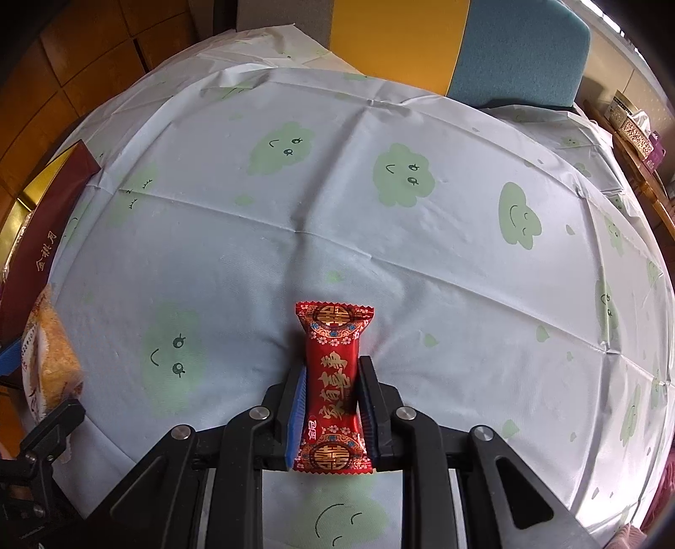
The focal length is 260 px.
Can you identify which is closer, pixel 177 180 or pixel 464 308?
pixel 464 308

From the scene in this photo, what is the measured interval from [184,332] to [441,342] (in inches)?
5.44

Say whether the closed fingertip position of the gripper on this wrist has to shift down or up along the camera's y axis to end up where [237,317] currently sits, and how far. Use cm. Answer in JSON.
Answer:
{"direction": "up", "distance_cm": 2.5}

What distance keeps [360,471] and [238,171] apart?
0.198m

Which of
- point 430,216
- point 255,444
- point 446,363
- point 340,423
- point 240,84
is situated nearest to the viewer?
point 255,444

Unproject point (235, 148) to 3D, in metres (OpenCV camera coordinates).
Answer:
(-0.077, -0.117, 0.174)

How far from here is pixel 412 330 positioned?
12.8cm

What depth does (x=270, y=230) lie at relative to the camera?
148 millimetres

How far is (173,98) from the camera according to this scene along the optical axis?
7.96 inches

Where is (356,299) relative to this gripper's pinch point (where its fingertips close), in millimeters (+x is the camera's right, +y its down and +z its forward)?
(12, -34, 4)

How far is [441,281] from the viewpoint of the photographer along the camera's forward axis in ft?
0.452

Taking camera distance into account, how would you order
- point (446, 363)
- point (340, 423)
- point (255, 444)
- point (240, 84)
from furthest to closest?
point (240, 84) > point (446, 363) > point (340, 423) > point (255, 444)

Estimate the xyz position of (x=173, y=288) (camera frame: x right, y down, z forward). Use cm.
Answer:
(-9.4, -0.4, 13.4)

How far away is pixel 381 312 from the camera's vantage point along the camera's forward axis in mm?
132

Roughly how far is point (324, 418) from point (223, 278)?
0.299ft

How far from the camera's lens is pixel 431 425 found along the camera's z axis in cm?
7.0

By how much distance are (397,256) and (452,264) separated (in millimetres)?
35

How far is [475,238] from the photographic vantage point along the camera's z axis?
0.148 m

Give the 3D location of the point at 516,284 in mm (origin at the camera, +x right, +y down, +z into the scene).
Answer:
(120, -7, 137)

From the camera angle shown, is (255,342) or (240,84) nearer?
(255,342)

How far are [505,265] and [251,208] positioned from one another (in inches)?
6.68

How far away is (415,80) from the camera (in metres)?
0.526

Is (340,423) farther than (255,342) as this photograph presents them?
No

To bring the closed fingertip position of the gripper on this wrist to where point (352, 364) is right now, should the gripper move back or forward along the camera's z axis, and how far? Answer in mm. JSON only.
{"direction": "back", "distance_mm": 21}

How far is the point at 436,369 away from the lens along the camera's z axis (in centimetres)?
12.1

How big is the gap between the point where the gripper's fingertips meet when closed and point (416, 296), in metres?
0.057

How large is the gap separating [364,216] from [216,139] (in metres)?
0.151
